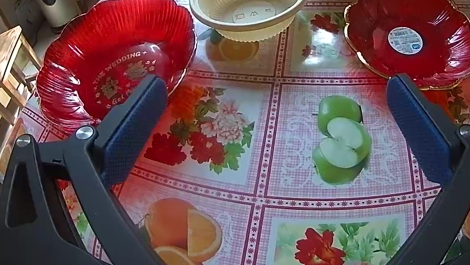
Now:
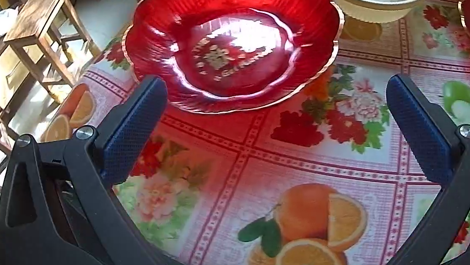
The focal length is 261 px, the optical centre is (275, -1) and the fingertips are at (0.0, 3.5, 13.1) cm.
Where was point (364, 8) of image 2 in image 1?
[226, 31]
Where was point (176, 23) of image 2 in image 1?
[80, 59]
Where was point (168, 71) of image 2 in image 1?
[71, 102]
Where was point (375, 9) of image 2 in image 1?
[240, 30]
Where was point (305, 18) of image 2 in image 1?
[176, 45]
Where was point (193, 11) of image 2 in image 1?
[93, 47]
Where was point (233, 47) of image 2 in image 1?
[123, 77]
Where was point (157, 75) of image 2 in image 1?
[59, 107]
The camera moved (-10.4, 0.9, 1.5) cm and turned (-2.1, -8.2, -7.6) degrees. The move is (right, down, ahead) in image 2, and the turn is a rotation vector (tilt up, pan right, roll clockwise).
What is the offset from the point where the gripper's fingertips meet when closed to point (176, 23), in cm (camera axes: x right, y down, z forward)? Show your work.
Same point in image 1: (80, 59)
Lens distortion: too large to triangulate
Depth ~ 26.8 cm
Right of the camera ~ -10.7 cm
Down from the camera ~ 2.6 cm
From the fingertips = (right, down, depth) - fingertips = (-10.7, 2.6, 26.8) - (0.0, 3.5, 13.1) = (-10.7, -0.9, 13.7) cm
Between the fingers? no
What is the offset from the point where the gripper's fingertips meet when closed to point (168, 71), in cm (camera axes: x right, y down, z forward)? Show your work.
Same point in image 1: (71, 102)
Lens distortion: too large to triangulate
Depth ~ 22.3 cm
Right of the camera ~ -10.0 cm
Down from the camera ~ 6.7 cm
From the fingertips = (right, down, depth) - fingertips = (-10.0, 6.7, 22.3) - (0.0, 3.5, 13.1) = (-10.0, 3.2, 9.2) cm
Between the fingers? no
